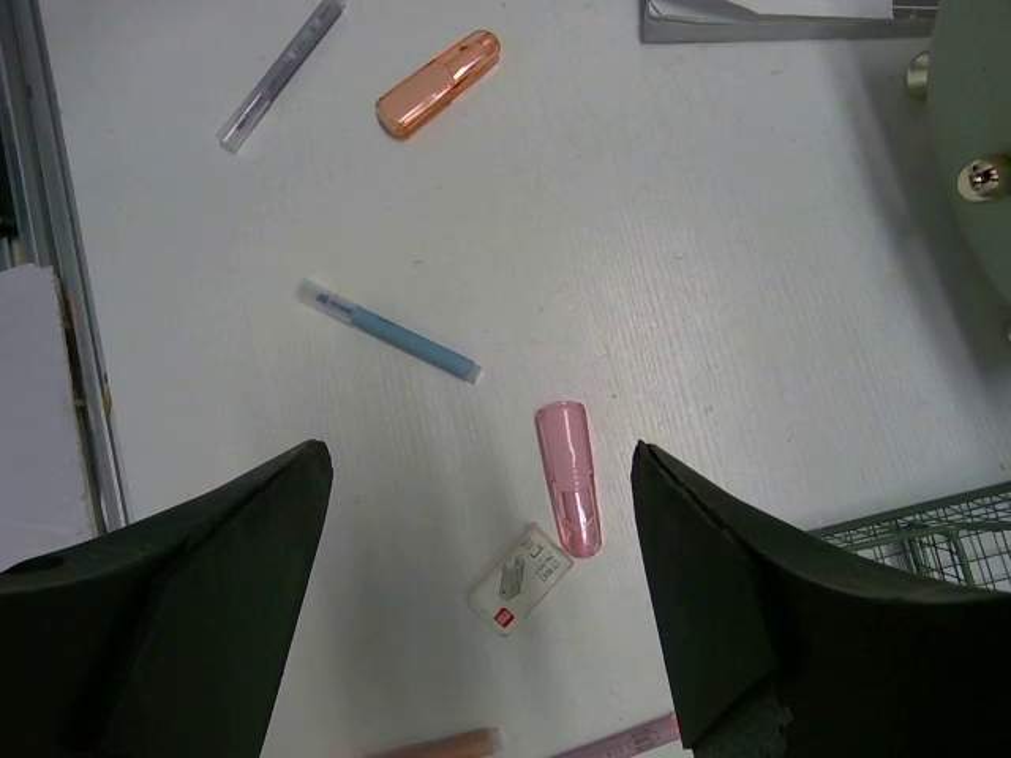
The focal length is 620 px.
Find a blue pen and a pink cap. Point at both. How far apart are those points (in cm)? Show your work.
Blue pen: at (313, 296), depth ≈ 36.9 cm
Pink cap: at (563, 430), depth ≈ 34.2 cm
Offset in the image plane ≈ 16.6 cm
Depth offset = 36.9 − 34.2 = 2.7 cm
Straight-line distance = √(offset in the image plane² + depth offset²) = √(16.6² + 2.7²) = 16.8 cm
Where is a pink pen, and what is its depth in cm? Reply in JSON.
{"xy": [651, 735], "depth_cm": 32.8}
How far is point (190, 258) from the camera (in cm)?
38.0
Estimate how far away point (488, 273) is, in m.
0.36
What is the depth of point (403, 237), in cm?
37.1
